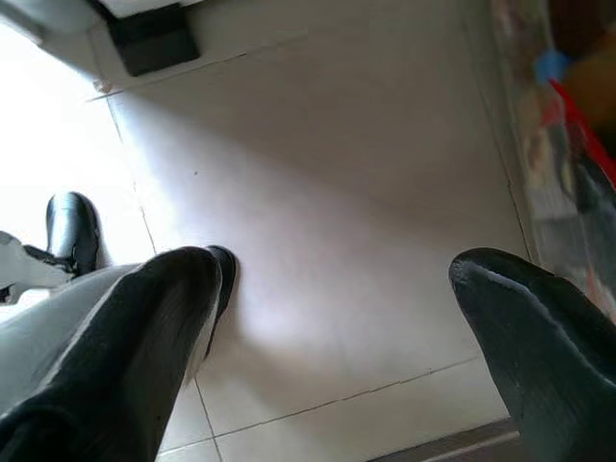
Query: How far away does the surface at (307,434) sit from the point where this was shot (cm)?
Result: Around 63.2 cm
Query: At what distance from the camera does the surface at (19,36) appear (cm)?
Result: Around 58.9 cm
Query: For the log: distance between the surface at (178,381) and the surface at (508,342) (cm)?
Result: Around 7.0 cm
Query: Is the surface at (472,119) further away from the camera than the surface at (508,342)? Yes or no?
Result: Yes
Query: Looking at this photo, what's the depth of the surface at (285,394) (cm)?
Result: Around 62.9 cm
